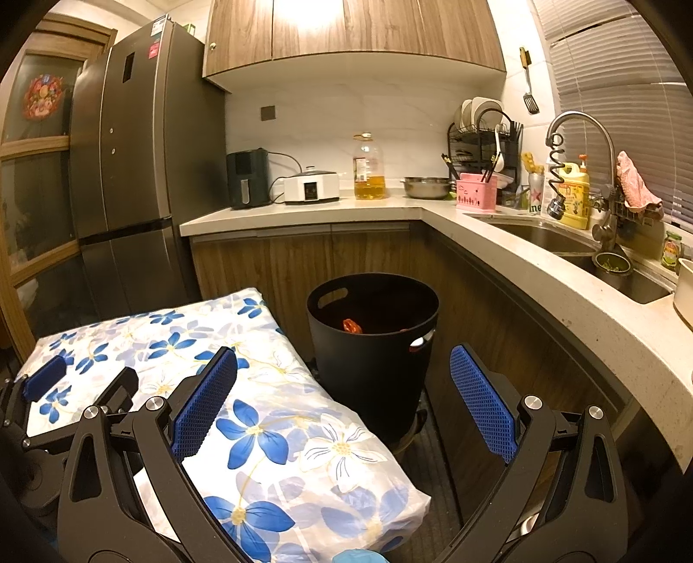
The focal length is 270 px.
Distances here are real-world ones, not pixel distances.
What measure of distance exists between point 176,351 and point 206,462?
0.813ft

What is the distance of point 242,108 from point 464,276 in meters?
1.49

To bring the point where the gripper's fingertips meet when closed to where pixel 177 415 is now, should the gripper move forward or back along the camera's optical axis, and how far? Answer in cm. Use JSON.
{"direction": "back", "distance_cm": 6.6}

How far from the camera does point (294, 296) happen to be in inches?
42.01

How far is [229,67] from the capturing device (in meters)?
0.87

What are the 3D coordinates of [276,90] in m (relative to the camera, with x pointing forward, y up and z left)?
(1.224, 1.079, 0.388)

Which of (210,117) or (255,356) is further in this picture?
(210,117)

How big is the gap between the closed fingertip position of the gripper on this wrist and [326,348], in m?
0.26

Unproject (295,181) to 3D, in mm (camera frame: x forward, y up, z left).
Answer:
(1131, 428, 220)

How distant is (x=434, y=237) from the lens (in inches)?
34.36

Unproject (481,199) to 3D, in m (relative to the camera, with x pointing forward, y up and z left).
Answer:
(0.792, 0.261, -0.476)

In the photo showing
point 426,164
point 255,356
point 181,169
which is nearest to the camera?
point 255,356

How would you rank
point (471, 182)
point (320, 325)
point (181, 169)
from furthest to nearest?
1. point (181, 169)
2. point (471, 182)
3. point (320, 325)

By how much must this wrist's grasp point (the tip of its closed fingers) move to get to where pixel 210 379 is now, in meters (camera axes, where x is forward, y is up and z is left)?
(-0.044, -0.003, 0.051)

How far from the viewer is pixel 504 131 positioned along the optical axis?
0.94 metres

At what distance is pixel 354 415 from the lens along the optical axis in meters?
0.32

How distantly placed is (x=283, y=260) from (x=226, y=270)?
25.9 centimetres

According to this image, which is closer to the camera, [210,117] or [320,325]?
[320,325]

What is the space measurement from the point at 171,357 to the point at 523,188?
4.541 feet

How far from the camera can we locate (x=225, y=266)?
1024 mm

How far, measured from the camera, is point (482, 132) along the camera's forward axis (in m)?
0.97

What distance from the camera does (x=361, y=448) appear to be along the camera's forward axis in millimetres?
257

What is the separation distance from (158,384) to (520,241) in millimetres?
700

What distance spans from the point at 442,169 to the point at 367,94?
0.63m

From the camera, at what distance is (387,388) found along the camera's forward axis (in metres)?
0.38

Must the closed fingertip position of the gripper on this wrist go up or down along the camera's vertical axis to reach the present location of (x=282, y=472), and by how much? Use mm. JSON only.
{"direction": "down", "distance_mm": 174}

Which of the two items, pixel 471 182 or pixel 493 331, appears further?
pixel 471 182
